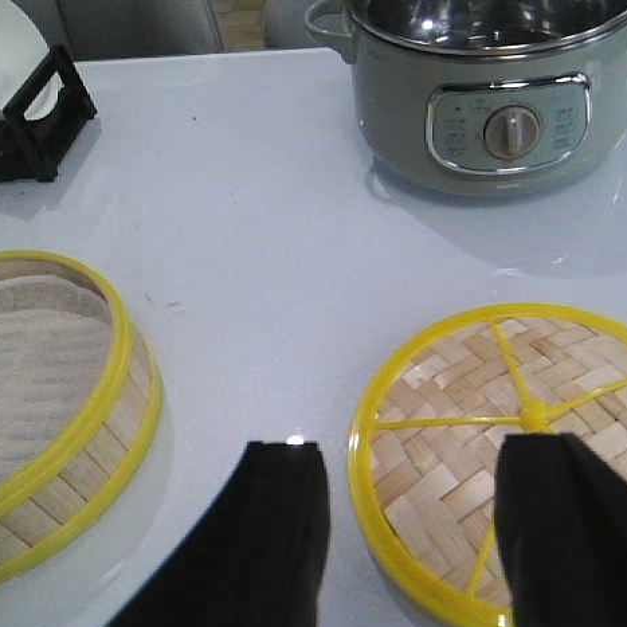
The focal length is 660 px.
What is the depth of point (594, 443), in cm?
36.4
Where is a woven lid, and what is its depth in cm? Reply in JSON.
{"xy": [490, 372], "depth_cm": 40.7}
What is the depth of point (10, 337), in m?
0.460
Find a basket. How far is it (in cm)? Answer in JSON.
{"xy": [65, 372], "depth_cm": 43.5}
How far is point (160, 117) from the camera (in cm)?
68.9
